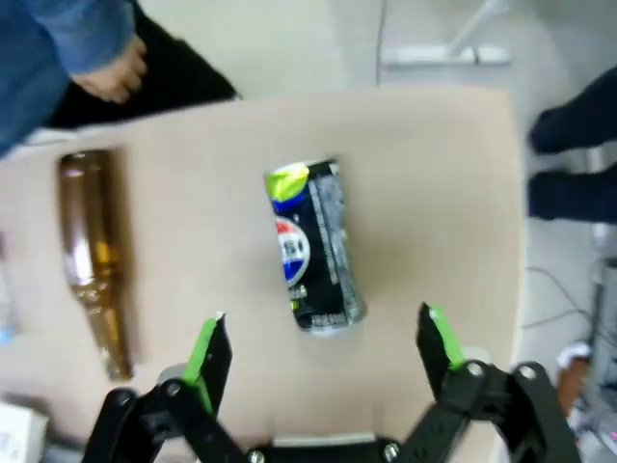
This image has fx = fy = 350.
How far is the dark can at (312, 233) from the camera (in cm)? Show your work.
Real size: about 10.8 cm
Edge pixels: (299, 163), (330, 329)
Size in the image = sqrt((330 - 299)^2 + (329 - 163)^2) = 169 px
Depth = focal length * real size / size in the image = 350 * 10.8 / 169 = 22.4 cm
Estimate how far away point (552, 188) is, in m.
0.878
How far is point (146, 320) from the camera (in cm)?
28.4
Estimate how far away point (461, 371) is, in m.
0.092
